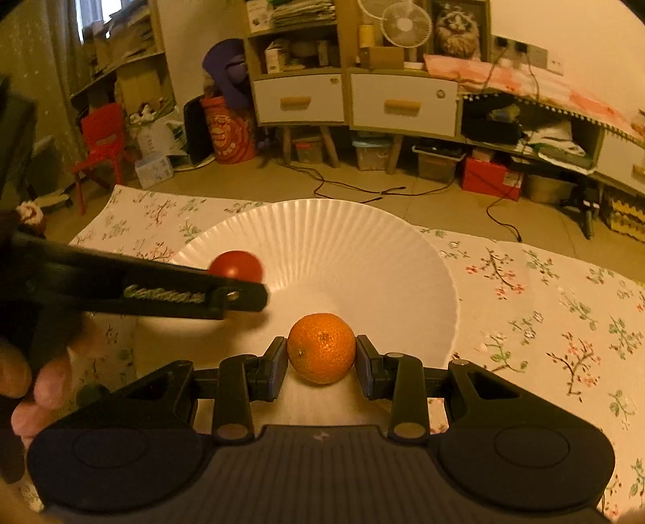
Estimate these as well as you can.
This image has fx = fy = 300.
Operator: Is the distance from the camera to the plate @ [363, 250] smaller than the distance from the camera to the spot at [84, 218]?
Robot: yes
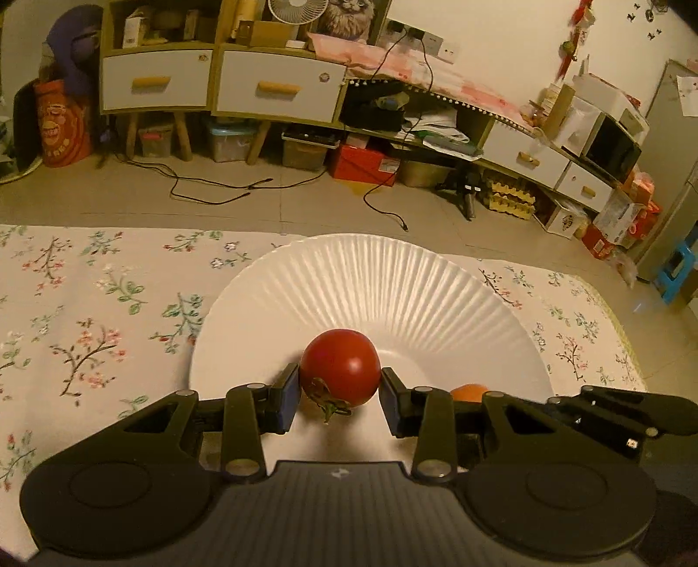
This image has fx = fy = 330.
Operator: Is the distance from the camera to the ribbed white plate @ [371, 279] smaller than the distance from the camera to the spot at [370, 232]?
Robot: yes
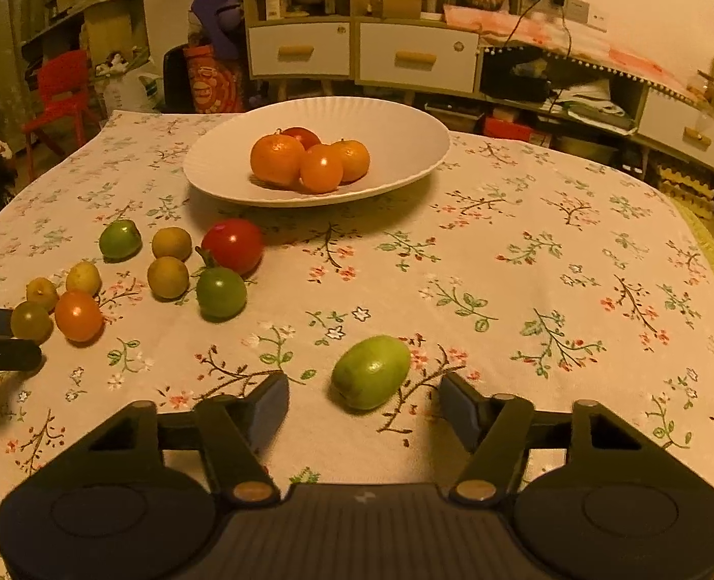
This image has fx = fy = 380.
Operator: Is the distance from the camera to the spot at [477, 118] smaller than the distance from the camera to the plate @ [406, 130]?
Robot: no
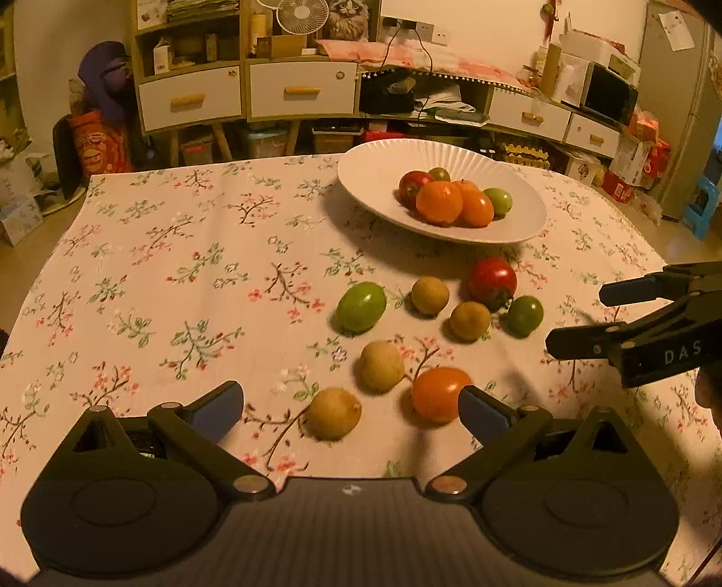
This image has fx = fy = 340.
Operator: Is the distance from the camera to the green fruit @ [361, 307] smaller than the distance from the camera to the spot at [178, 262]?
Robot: yes
